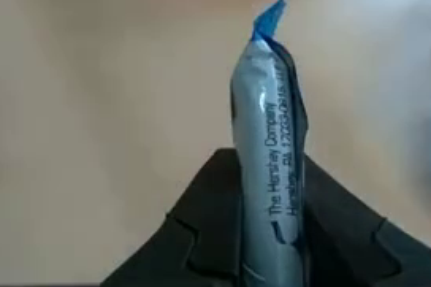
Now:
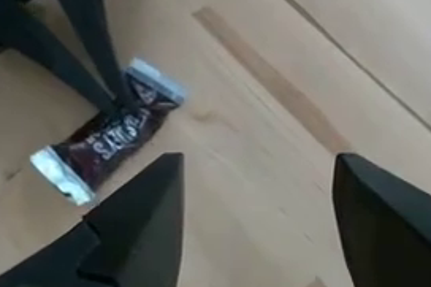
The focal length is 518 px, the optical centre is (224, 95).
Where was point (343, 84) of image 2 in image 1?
out of view
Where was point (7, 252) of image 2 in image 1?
out of view
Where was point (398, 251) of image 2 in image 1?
on the gripper
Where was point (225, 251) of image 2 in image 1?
out of view
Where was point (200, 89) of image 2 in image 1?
out of view
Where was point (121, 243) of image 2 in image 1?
on the gripper
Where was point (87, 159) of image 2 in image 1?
out of view
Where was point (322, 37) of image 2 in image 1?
out of view
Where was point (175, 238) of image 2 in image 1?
on the gripper
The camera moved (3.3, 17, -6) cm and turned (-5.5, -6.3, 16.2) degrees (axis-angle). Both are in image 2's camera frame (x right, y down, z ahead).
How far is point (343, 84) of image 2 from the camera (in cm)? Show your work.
Same point in image 1: out of view, so can't triangulate
Estimated depth ≈ 25.6 cm
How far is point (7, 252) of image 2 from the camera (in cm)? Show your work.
Same point in image 1: out of view, so can't triangulate
Estimated depth ≈ 22.1 cm
